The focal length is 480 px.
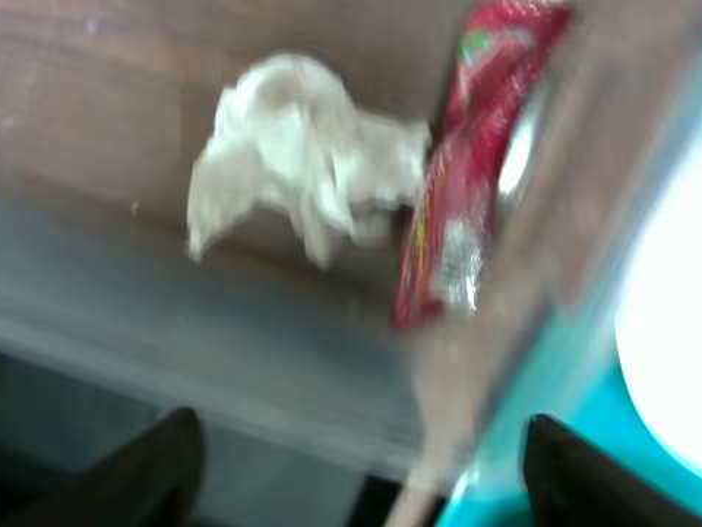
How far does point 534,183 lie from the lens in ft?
0.673

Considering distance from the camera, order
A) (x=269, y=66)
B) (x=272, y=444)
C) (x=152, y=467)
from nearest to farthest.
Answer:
(x=152, y=467)
(x=269, y=66)
(x=272, y=444)

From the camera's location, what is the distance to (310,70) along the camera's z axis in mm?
185

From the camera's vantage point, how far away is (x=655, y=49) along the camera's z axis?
18.3cm

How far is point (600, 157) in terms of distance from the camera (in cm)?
19.8

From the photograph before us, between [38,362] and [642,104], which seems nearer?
[642,104]

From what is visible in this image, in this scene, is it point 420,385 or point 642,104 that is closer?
point 642,104

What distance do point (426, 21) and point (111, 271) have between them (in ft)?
0.630

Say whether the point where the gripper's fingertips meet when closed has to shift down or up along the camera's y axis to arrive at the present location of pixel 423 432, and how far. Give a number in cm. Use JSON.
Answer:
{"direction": "down", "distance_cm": 5.6}

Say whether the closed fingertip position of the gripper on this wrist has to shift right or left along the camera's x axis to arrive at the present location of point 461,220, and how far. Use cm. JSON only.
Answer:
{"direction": "right", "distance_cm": 4.4}

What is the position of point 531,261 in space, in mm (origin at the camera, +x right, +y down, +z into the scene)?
(83, -1, 216)

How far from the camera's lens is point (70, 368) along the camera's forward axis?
0.267 meters

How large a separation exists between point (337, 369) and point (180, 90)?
152mm

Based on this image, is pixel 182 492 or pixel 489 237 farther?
pixel 489 237

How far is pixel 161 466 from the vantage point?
76 mm

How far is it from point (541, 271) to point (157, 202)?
0.186 metres

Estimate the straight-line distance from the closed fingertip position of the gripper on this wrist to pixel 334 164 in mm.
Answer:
105

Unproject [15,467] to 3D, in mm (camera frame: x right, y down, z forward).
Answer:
(-207, 126, 296)

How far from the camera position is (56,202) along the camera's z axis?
0.784 feet

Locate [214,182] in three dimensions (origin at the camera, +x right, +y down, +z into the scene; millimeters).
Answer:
(-55, -33, 194)

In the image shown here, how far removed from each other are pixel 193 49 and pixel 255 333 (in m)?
0.135

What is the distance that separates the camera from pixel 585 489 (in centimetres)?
6.9

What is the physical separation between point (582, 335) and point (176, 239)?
7.97 inches

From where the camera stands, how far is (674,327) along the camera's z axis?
0.693ft

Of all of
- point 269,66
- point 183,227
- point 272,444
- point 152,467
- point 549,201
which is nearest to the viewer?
point 152,467

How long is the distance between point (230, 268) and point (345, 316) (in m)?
0.062

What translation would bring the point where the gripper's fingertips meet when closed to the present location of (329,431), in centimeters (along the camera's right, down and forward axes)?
(-1.3, 5.7, 16.3)
